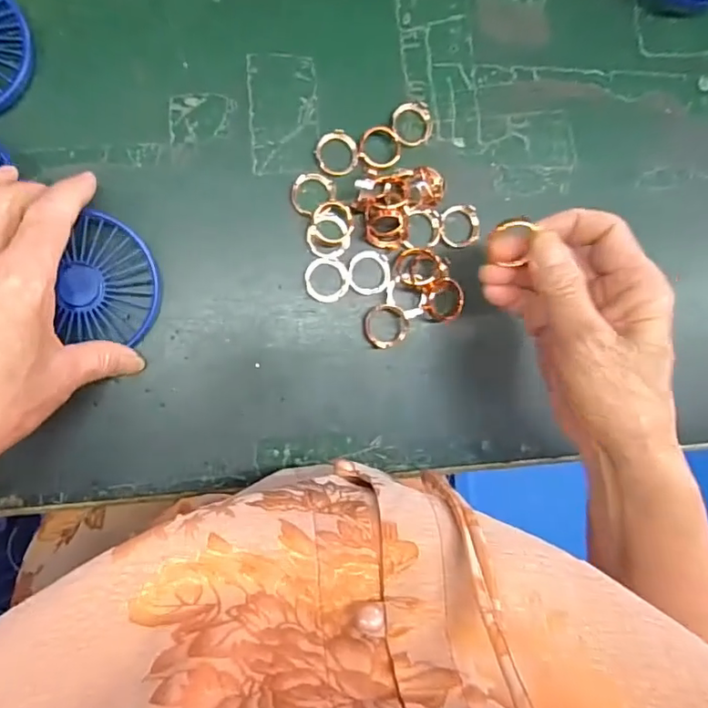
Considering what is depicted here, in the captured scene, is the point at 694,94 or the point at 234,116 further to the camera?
the point at 694,94

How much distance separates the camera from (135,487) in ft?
1.048

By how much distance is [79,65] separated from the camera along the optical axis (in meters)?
0.309

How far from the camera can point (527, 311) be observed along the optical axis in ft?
1.080

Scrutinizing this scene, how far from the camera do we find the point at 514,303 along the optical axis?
324 millimetres

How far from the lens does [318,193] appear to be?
34.8 centimetres

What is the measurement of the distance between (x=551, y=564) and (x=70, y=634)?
0.613ft

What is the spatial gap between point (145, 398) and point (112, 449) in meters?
0.036

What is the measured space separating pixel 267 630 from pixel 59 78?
32.5 centimetres

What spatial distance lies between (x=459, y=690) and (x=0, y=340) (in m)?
0.228

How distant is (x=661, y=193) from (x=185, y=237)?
332mm

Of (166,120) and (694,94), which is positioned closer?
(166,120)

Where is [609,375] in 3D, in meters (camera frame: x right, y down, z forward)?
(0.122, 0.010, 0.277)

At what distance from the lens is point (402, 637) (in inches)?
8.30

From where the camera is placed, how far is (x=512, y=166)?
37.7cm

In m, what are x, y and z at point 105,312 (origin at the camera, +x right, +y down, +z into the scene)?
(-0.147, -0.024, 0.303)

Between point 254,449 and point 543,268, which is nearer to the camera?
point 543,268

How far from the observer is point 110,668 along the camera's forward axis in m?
0.182

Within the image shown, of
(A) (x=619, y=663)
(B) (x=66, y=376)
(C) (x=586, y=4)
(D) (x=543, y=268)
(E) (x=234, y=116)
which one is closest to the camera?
(A) (x=619, y=663)

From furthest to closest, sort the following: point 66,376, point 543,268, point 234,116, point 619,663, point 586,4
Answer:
point 586,4 > point 234,116 > point 543,268 > point 66,376 > point 619,663

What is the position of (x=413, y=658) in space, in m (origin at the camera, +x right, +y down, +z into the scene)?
(0.021, 0.112, 0.206)

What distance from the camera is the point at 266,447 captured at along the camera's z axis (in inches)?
13.33

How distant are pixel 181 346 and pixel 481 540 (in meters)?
0.203
